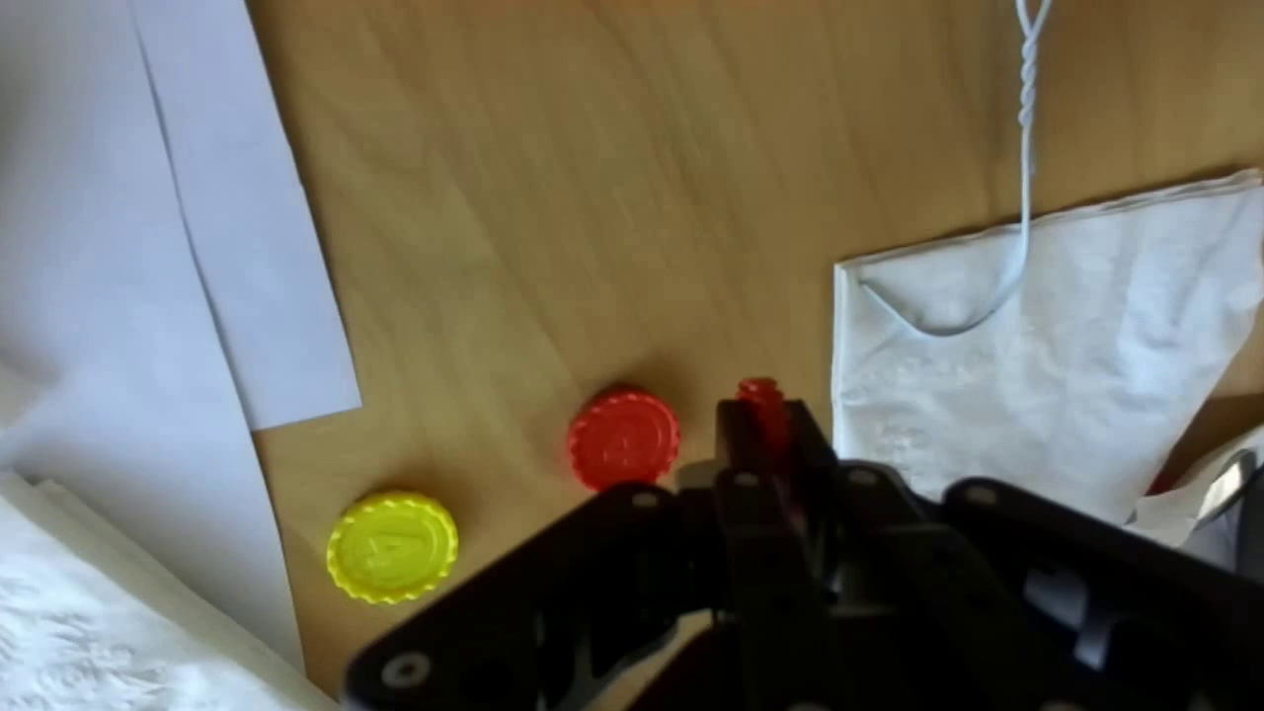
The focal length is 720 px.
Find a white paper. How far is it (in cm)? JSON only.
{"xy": [286, 325], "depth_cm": 15.9}
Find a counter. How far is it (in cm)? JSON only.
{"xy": [553, 177], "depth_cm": 16.5}
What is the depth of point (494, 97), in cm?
15.5
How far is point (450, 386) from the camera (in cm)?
17.7
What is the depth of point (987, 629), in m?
0.083
